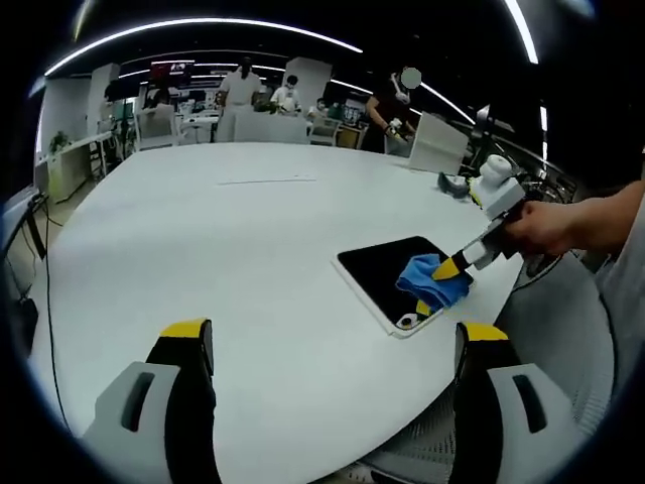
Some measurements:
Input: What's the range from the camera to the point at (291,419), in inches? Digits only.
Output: 5.3
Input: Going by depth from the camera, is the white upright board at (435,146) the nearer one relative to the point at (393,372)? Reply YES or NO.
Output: NO
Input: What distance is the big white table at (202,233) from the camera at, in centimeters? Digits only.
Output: 32.4
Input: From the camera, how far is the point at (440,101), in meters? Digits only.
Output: 3.991
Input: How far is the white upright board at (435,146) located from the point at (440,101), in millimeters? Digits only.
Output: 4340
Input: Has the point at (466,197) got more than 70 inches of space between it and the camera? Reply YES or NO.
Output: NO
